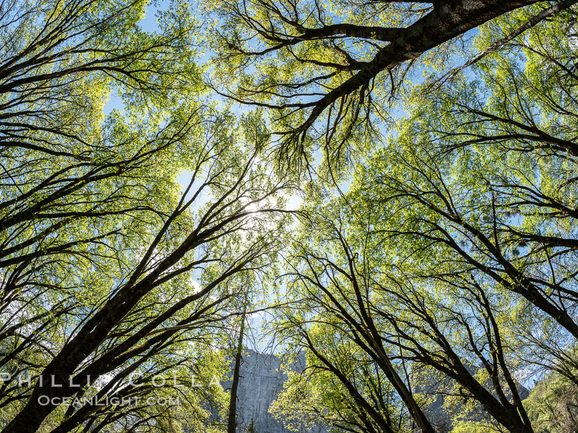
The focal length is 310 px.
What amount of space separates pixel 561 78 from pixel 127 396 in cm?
1466

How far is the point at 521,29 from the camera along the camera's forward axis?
4754 mm

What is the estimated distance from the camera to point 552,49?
7.48 m

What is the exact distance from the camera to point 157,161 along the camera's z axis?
850 cm

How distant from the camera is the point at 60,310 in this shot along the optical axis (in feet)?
29.2

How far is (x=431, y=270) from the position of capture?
8.70 meters

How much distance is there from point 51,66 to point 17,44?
1228 millimetres

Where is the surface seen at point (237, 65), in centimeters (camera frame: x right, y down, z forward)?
(-141, -417, 853)

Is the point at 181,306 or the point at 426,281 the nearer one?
the point at 181,306

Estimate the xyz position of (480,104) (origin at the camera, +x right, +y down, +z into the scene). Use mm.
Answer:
(5465, -3210, 8545)

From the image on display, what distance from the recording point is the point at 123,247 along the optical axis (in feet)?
32.0

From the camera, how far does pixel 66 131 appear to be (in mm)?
8194

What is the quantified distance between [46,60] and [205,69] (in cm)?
355

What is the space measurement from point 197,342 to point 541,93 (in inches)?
467

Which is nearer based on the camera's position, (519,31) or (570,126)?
(519,31)

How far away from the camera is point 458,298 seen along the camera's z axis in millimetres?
9205

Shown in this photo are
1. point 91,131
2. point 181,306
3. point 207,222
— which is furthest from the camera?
point 91,131

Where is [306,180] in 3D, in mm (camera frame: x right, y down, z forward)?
(496, -997, 8374)

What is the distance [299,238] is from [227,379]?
727 cm

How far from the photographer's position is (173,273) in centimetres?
632

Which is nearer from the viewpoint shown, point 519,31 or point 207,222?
point 519,31

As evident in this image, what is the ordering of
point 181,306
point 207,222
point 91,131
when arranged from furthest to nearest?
1. point 91,131
2. point 207,222
3. point 181,306

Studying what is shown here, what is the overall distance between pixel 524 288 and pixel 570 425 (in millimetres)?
25352
